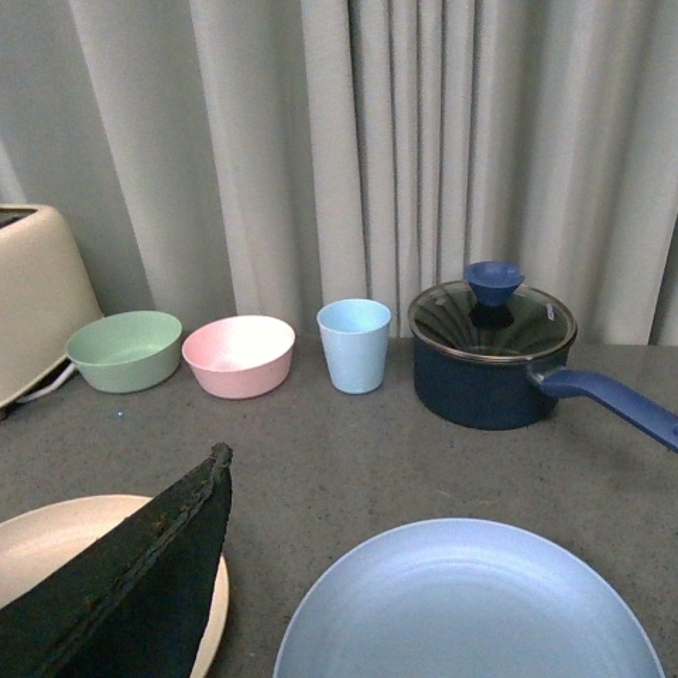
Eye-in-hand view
Left or right of the gripper: the light blue plate at (469, 609)?
Right.

How much further along its pointing direction must the tool tip go to reach the level of the light blue plate at (469, 609)? Give it in mm.
161 millimeters.

As seen by the hand camera, should the hand move up or down to line up on the light blue plate at (469, 609)?
Down.

